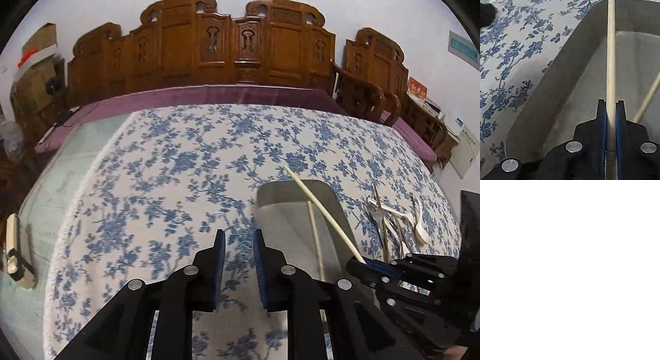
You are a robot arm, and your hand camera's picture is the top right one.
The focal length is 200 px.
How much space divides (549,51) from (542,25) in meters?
0.075

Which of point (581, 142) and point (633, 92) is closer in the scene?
point (581, 142)

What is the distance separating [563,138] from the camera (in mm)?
213

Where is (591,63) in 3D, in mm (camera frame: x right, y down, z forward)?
(27, -32, 249)

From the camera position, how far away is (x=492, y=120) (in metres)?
0.266

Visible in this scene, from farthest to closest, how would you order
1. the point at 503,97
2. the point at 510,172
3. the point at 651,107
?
the point at 503,97 → the point at 651,107 → the point at 510,172

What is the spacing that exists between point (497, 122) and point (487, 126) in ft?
0.061

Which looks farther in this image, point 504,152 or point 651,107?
point 504,152

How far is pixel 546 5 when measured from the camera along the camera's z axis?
368mm

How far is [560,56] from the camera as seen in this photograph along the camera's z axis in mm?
206

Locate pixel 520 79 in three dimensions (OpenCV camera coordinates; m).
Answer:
(-0.070, -0.014, 0.286)

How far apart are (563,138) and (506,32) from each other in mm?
249

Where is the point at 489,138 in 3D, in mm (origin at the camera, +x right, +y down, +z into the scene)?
(-108, 67, 252)

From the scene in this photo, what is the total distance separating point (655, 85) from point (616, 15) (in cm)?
10.2

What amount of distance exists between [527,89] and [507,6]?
0.254 meters

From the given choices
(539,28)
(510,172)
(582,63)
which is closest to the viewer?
(510,172)

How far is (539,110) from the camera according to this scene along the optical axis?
0.658 ft

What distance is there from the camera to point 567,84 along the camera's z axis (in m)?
0.229

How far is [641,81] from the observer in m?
0.211

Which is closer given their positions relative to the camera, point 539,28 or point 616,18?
point 616,18

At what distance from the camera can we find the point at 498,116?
0.265 meters

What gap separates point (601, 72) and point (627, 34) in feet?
0.215

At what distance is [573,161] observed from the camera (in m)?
0.080
